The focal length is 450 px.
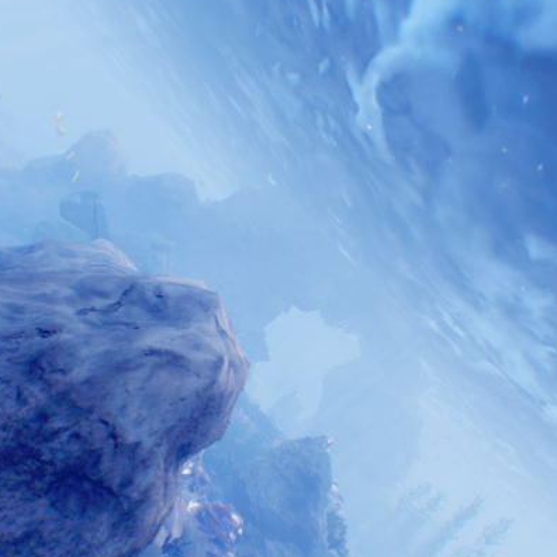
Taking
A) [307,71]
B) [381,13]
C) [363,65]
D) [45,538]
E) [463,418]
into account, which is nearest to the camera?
[45,538]

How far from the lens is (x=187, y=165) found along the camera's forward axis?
66050 millimetres

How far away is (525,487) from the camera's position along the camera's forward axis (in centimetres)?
4007

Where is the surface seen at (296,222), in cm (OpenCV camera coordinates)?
(108, -350, 3008)

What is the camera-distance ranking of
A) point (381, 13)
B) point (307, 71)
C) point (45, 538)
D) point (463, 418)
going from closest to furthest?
1. point (45, 538)
2. point (381, 13)
3. point (307, 71)
4. point (463, 418)

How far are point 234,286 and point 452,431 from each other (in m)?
34.9

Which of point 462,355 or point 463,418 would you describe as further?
point 463,418

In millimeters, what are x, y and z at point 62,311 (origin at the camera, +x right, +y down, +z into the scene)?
(-2792, 445, 5670)

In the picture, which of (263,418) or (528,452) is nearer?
(263,418)

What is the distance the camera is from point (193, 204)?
93.2 feet

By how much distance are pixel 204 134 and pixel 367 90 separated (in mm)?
27115

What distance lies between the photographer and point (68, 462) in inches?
177

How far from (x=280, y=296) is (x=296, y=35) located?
1902 centimetres

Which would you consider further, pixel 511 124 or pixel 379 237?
pixel 379 237

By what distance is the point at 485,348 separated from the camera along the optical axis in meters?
21.6

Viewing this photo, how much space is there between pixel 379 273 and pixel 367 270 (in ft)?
5.42

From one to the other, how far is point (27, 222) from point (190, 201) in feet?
30.4

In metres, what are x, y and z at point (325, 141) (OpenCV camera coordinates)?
(1.86, -5.46, 18.96)

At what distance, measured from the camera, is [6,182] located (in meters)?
27.4

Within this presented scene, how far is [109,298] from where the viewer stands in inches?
250

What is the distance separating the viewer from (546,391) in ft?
64.0

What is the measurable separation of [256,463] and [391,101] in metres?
12.2

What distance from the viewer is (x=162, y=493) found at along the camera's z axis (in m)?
5.47
